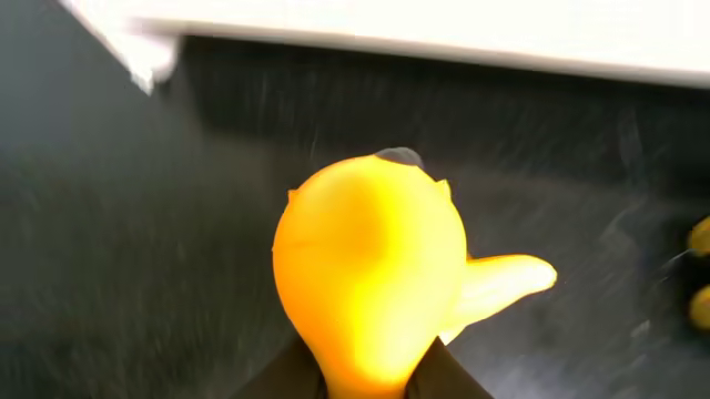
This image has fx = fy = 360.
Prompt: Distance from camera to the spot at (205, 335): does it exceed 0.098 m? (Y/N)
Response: Y

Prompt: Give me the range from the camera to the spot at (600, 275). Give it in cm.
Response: About 22.2 cm

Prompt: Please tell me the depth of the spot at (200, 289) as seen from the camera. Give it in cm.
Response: About 24.4 cm

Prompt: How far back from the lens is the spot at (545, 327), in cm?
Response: About 21.5 cm

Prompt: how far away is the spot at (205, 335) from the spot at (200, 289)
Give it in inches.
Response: About 1.2 in

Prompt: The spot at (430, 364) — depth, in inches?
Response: About 2.6 in

